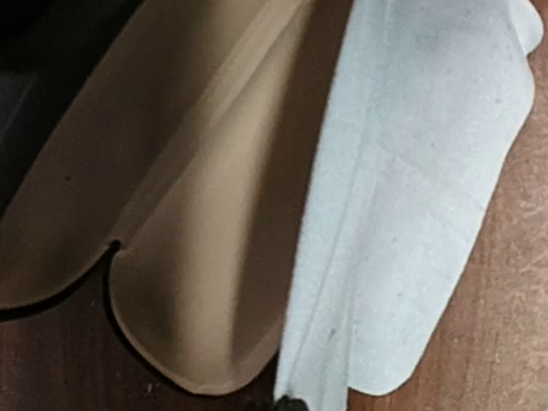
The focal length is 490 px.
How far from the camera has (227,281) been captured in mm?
147

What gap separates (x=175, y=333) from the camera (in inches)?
5.59

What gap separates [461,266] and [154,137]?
3.87 inches

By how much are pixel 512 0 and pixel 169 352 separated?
0.507 ft

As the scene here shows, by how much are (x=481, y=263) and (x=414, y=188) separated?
3.2cm

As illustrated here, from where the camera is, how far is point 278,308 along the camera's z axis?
0.147m

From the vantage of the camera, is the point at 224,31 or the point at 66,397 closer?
the point at 224,31

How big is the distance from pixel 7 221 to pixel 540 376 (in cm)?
15.2

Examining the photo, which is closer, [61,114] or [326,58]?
[61,114]

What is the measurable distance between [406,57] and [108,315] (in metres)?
0.122

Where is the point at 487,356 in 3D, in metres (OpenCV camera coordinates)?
(0.065, 0.047, 0.136)

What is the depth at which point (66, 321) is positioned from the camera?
0.166 m

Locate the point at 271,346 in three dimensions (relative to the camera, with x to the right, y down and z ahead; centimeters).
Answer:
(-0.1, 4.1, 13.8)

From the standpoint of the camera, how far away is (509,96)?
137 mm

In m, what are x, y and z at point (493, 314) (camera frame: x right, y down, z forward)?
(0.067, 0.034, 0.137)

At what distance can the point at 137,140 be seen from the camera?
13.3 centimetres

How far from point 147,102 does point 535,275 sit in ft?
0.412

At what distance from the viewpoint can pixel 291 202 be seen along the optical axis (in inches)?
6.03

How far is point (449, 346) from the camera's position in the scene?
0.139 m

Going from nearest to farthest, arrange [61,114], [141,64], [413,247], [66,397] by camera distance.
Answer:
[61,114] < [141,64] < [413,247] < [66,397]

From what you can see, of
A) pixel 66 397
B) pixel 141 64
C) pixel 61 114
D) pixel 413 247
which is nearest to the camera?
pixel 61 114

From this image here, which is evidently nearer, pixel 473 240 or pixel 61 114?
pixel 61 114

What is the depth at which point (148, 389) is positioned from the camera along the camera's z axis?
0.157 metres
